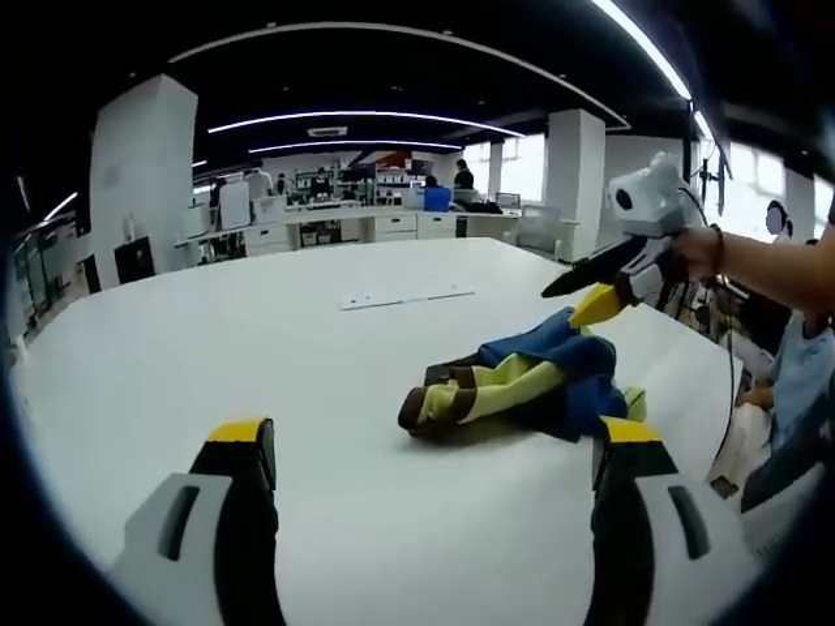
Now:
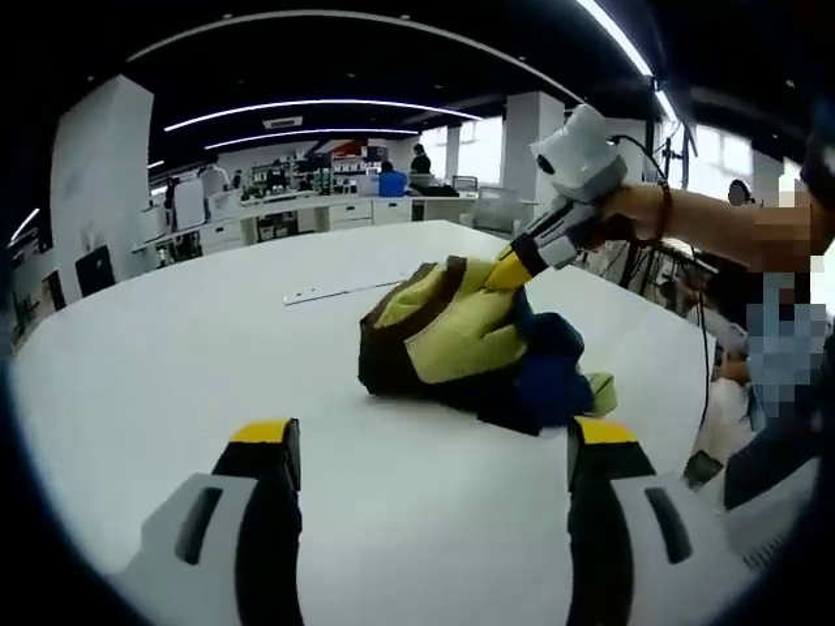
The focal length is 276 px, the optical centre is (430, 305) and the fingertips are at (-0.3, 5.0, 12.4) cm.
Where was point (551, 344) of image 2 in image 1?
[589, 359]
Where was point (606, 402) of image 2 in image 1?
[637, 415]
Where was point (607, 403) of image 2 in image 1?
[638, 416]
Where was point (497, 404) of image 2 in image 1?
[539, 414]
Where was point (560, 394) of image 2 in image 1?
[596, 407]
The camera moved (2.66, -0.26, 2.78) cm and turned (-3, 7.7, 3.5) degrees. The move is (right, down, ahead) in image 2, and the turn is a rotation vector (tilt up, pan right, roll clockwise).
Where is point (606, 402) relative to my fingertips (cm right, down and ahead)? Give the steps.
Same point in image 1: (637, 415)
Lens distortion: too large to triangulate
Estimated depth: about 25.1 cm
Right of the camera: about 19.8 cm
Down from the camera: about 10.9 cm
Offset = (right, down, depth) - fingertips = (19.8, 10.9, 25.1) - (-0.3, 5.0, 12.4) = (20.1, 5.9, 12.7) cm
Is that point where the fingertips would close? no
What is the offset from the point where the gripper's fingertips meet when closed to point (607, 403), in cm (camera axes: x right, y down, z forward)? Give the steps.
Same point in image 1: (638, 416)
Lens distortion: too large to triangulate
Estimated depth: about 25.1 cm
Right of the camera: about 20.1 cm
Down from the camera: about 11.1 cm
Offset = (right, down, depth) - fingertips = (20.1, 11.1, 25.1) - (-0.3, 5.0, 12.4) = (20.4, 6.1, 12.7) cm
Is that point where the fingertips would close? no
